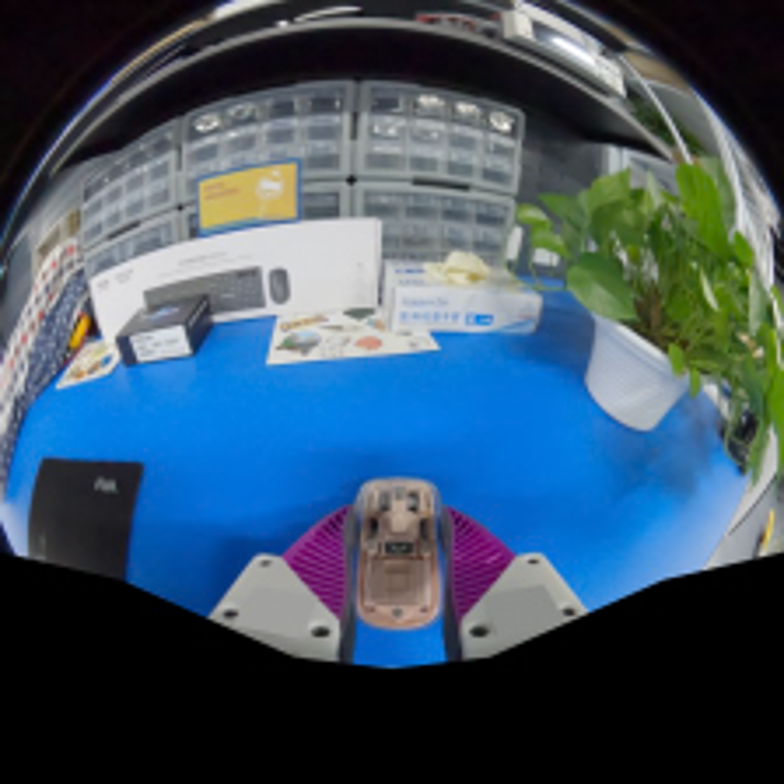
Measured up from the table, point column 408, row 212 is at 0.147 meters.
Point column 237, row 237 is 0.135 meters above the table.
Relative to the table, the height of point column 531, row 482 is 0.000 meters.
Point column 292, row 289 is 0.044 meters above the table.
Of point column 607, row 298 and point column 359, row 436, point column 359, row 436 is lower.
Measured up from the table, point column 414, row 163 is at 0.234 meters.
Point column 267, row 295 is 0.039 meters above the table.
